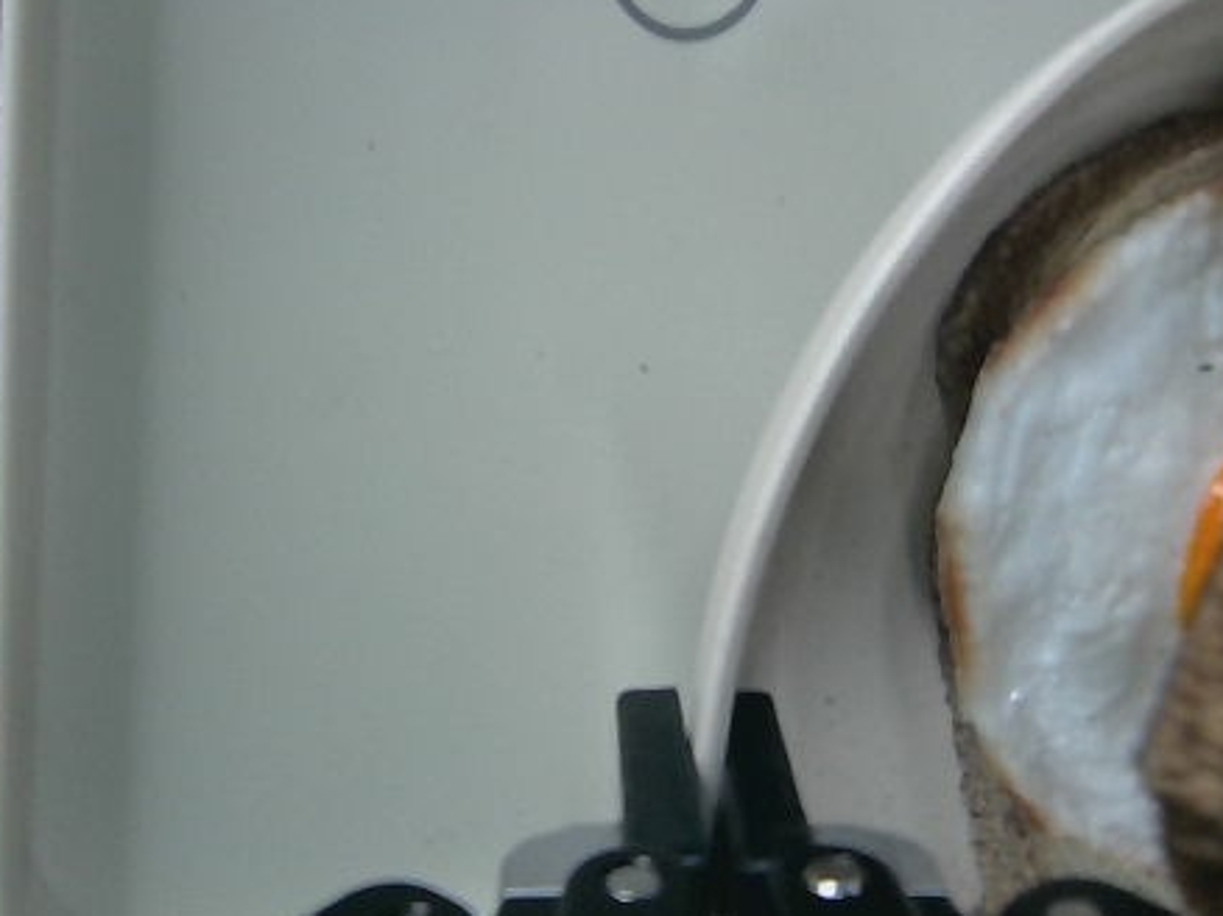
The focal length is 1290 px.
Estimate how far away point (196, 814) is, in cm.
19.5
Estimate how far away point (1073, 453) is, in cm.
17.3
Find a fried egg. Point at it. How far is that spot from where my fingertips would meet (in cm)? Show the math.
Where the fingertips would meet: at (691, 776), depth ≈ 16.0 cm
Fried egg: at (1126, 397), depth ≈ 17.3 cm
Forward = object depth − fingertip depth = 17.3 − 16.0 = 1.3 cm
Right of the fingertips ≈ 5.9 cm
Down from the fingertips ≈ -4.6 cm
Distance = √(forward² + right² + down²) = √(1.3² + 5.9² + (-4.6)²) = 7.6 cm
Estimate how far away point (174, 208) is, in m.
0.187
